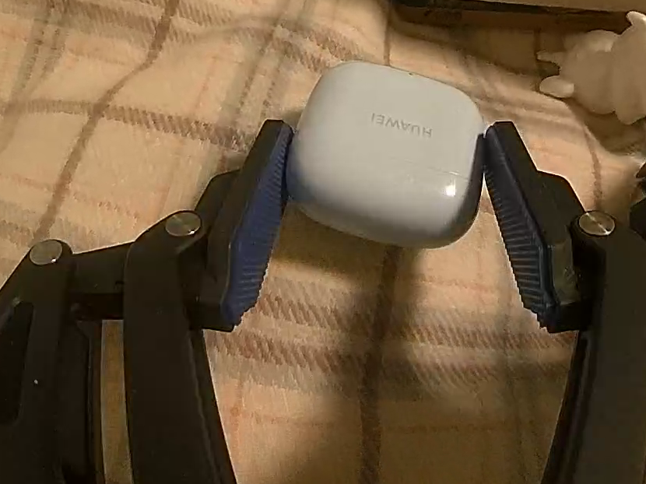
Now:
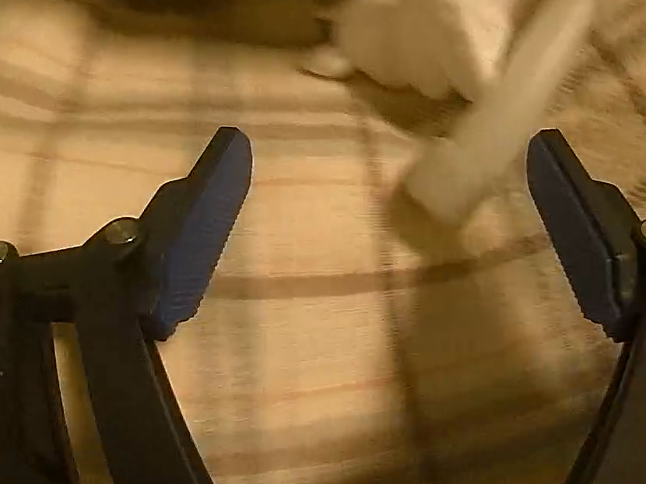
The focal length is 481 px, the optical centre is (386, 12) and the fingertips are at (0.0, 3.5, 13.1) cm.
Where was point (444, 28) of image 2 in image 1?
out of view
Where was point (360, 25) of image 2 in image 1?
[585, 63]
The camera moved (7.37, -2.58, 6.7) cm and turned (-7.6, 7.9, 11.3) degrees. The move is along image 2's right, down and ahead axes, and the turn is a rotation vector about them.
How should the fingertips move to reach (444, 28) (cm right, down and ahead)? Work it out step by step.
Match in image 1: out of view, so can't triangulate
Depth ≈ 14.2 cm
Right of the camera = (x - centre x) · depth / focal length = (444 - 386) · 14.2 / 481 = 1.7 cm
Down from the camera = (y - centre y) · depth / focal length = (28 - 12) · 14.2 / 481 = 0.5 cm
Offset = (right, down, depth) - fingertips = (1.7, 0.5, 14.2) - (0.0, 3.5, 13.1) = (1.7, -3.0, 1.1) cm
Between the fingers? no
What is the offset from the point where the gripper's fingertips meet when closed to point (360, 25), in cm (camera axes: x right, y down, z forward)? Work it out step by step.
Match in image 1: (585, 63)
Lens distortion: too large to triangulate
Depth ≈ 16.5 cm
Right of the camera = (x - centre x) · depth / focal length = (360 - 386) · 16.5 / 481 = -0.9 cm
Down from the camera = (y - centre y) · depth / focal length = (25 - 12) · 16.5 / 481 = 0.4 cm
Offset = (right, down, depth) - fingertips = (-0.9, 0.4, 16.5) - (0.0, 3.5, 13.1) = (-0.9, -3.1, 3.4) cm
Between the fingers? no
